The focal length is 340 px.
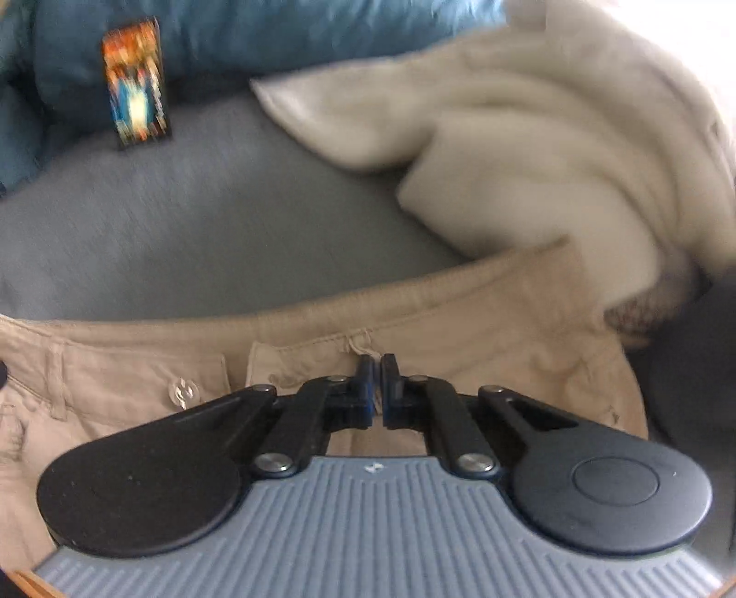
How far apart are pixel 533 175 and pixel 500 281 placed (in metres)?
0.085

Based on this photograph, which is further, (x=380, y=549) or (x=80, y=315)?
(x=80, y=315)

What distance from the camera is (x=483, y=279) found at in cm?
18.6

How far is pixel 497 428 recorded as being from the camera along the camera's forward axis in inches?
2.90

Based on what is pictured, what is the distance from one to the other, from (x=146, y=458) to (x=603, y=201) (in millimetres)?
257

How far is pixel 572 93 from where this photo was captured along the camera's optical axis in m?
0.180

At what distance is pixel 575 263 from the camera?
183mm

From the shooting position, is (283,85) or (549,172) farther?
(283,85)

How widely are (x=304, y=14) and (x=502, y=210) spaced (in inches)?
13.37

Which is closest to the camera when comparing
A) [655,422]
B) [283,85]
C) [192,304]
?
[655,422]

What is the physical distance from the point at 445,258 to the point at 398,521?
240mm

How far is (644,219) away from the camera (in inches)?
6.63

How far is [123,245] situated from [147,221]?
3.4cm

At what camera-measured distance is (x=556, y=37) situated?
179 millimetres

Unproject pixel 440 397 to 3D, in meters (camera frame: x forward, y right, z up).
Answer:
(0.086, 0.017, -0.024)

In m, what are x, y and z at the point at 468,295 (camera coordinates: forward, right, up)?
(0.184, 0.051, 0.005)

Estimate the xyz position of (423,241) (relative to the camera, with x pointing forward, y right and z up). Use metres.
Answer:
(0.277, 0.039, 0.052)

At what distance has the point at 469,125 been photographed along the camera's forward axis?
0.755 ft

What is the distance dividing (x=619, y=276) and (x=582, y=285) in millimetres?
35

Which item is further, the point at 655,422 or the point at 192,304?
the point at 192,304

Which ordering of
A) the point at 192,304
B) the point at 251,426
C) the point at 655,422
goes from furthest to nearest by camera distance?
the point at 192,304, the point at 655,422, the point at 251,426

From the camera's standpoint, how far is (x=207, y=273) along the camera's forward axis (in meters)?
0.236

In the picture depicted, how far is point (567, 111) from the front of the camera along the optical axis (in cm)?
18.6
